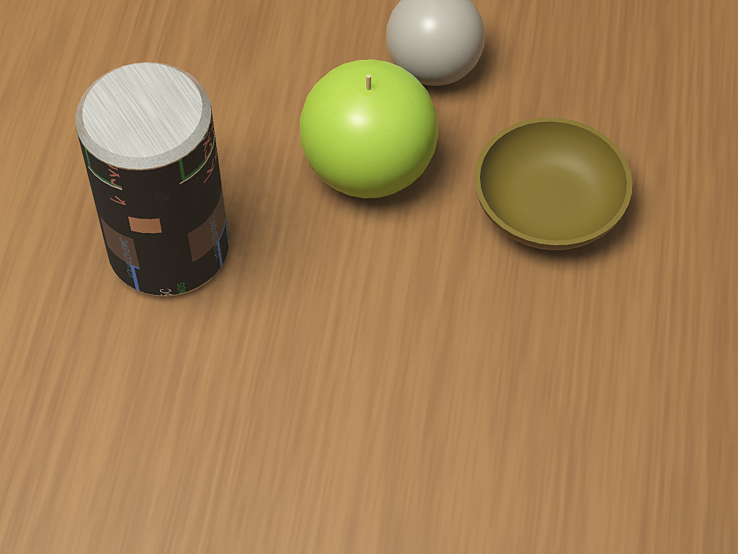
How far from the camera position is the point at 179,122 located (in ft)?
2.598

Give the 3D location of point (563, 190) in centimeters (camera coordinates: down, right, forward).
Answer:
(-4.8, 10.8, 91.4)

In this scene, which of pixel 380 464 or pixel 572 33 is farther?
pixel 572 33

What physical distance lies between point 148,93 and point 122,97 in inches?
0.49

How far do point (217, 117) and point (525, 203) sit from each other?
0.186m

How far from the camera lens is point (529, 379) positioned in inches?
33.65

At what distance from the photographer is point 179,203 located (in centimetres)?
81.3

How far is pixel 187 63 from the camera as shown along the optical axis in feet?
3.183

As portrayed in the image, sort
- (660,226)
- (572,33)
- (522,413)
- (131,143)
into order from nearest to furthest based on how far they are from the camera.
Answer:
1. (131,143)
2. (522,413)
3. (660,226)
4. (572,33)

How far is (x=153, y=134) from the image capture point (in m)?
0.788

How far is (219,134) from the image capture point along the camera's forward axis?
94.2 cm

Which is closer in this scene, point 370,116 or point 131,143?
point 131,143

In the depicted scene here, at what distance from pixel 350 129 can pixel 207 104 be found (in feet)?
0.307

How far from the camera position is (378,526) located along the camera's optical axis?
810 millimetres

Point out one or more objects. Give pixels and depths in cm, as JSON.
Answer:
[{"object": "ball", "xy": [435, 39], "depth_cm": 91.6}, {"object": "bowl", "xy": [553, 183], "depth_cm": 91.7}]

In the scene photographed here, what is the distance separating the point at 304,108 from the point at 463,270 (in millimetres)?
123

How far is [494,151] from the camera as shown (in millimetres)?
912

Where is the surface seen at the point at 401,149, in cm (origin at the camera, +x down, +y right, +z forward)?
(-6.7, 1.7, 86.9)
